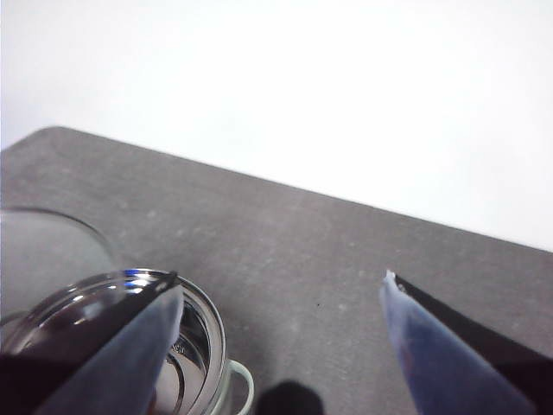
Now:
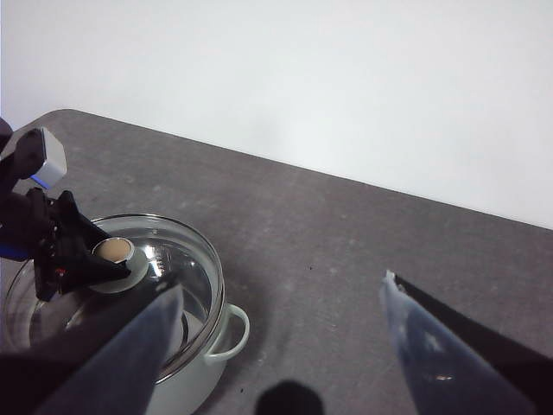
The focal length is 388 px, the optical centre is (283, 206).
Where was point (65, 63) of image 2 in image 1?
[55, 79]
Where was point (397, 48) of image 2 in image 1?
[409, 68]
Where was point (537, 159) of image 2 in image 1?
out of view
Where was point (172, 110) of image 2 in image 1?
[168, 128]
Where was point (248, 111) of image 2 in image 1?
[249, 130]
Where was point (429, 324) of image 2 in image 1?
on the gripper
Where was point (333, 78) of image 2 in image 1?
[339, 97]
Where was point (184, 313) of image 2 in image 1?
[180, 364]
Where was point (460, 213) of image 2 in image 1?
[475, 240]
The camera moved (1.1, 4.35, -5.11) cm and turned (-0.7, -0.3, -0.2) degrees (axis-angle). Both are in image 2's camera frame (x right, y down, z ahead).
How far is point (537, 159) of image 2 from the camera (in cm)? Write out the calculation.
Match in image 1: out of view, so can't triangulate
Estimated depth ~ 73.0 cm
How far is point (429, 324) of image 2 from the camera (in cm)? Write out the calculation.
Match in image 1: it moves with the camera, so can't triangulate
Estimated depth ~ 9.9 cm
